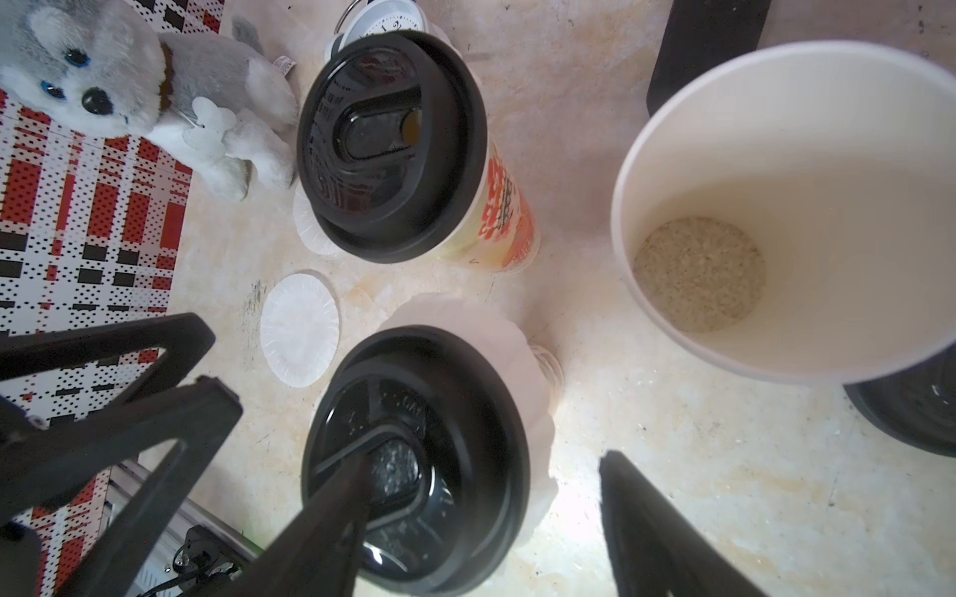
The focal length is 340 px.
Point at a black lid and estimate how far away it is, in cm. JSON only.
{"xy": [393, 125], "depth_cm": 13.3}
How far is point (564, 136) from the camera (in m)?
0.293
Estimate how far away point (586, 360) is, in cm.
27.1
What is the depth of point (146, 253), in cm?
49.2
